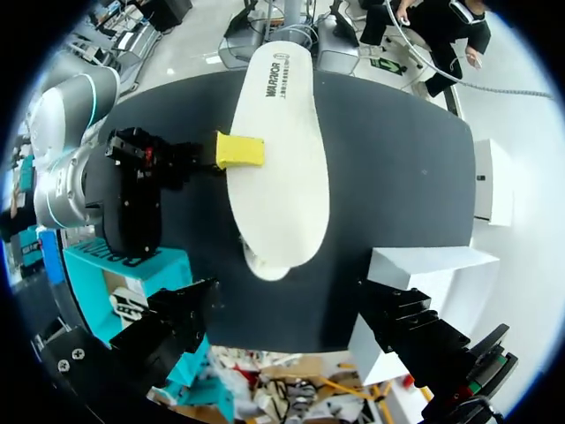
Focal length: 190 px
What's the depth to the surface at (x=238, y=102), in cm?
14.1
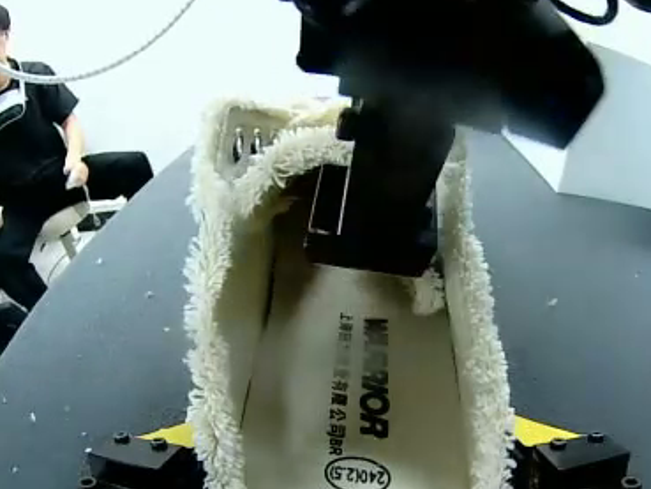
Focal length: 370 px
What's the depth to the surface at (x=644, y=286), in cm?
17.2
